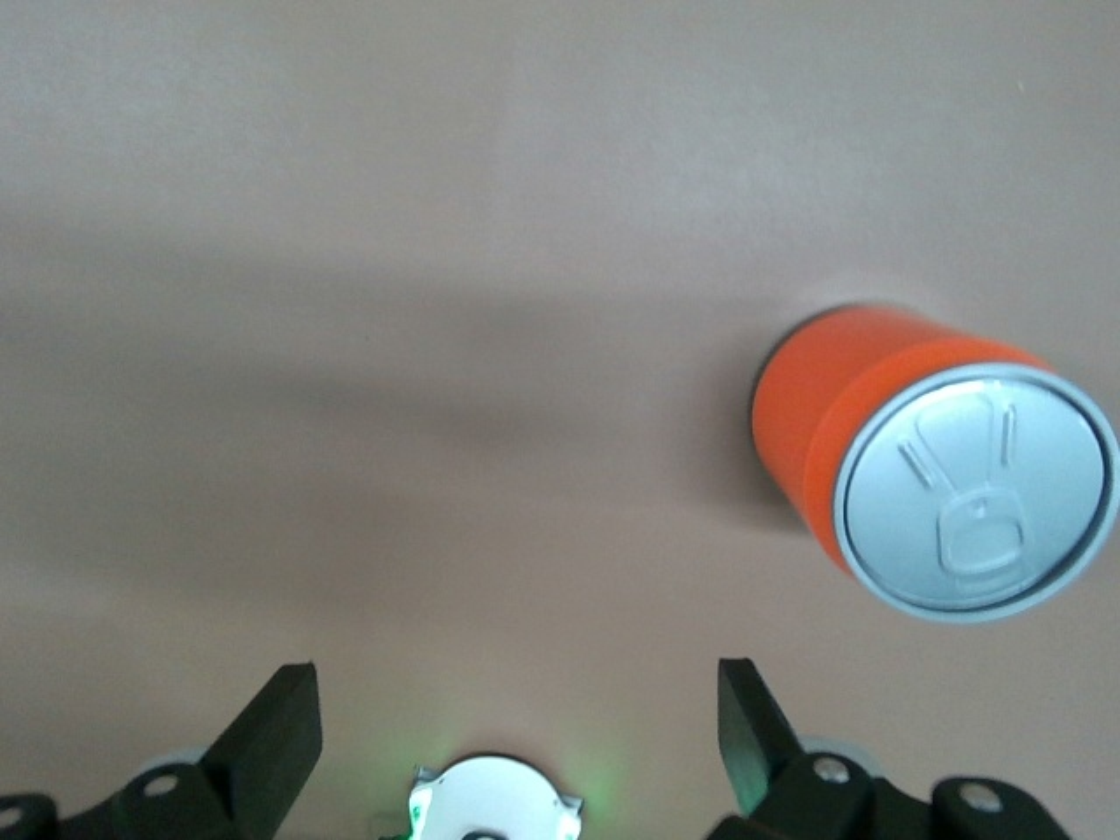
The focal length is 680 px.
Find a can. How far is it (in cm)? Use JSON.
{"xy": [947, 468], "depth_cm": 38.6}
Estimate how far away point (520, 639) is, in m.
0.691
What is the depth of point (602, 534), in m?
0.648
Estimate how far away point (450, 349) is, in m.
0.606
